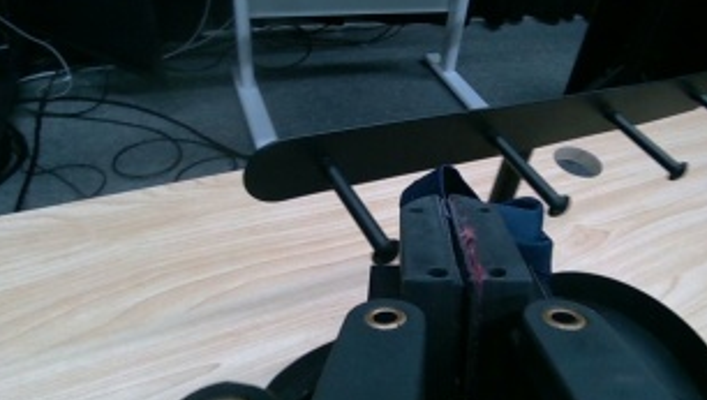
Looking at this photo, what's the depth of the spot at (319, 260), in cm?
Roughly 37.6 cm.
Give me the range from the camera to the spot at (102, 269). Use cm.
The depth is 35.8 cm.
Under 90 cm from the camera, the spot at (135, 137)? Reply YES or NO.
NO.
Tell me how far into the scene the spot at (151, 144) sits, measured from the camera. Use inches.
Somewhere near 57.8 in.
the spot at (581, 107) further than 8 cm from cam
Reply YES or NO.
YES.
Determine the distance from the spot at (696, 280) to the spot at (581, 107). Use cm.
They're about 28.0 cm apart.
